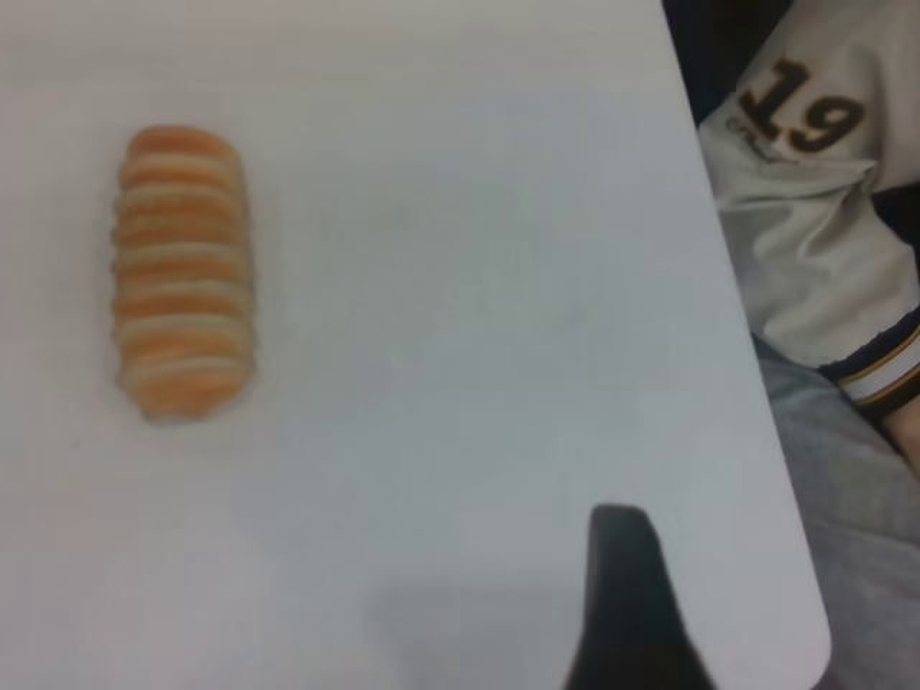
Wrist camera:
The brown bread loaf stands four centimetres high.
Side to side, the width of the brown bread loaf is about six centimetres.
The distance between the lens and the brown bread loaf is forty centimetres.
